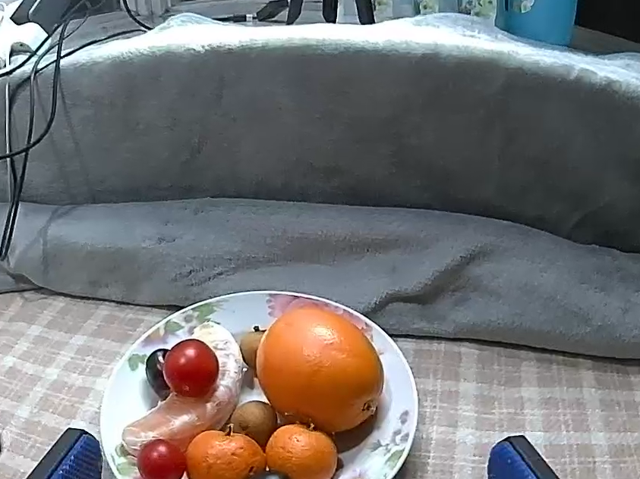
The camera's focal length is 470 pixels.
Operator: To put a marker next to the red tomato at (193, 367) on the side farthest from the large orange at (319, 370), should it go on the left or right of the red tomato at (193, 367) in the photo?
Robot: left
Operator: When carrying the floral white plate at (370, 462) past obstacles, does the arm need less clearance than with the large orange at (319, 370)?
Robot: no
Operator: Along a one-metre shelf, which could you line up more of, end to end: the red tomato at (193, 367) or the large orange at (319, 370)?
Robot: the red tomato
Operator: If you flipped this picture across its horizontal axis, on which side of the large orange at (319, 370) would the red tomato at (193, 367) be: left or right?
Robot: left
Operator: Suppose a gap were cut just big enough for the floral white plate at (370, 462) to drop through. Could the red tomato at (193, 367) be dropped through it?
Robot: yes
